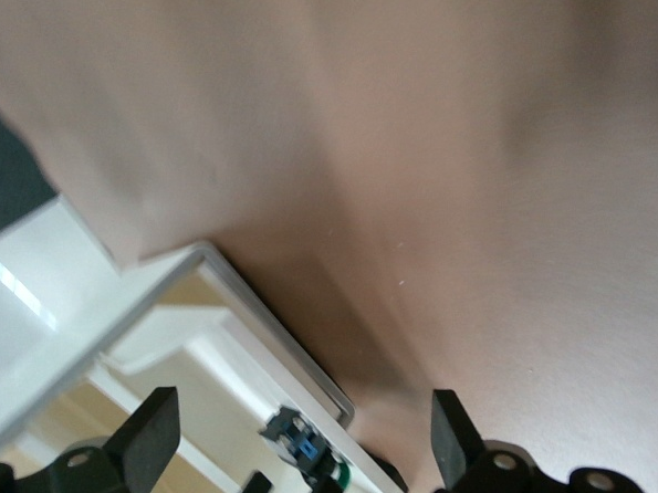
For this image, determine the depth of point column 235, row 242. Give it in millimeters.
Around 415 millimetres.
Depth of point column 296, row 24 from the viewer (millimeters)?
Around 200 millimetres.
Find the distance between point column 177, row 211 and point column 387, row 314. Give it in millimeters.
Around 258 millimetres.
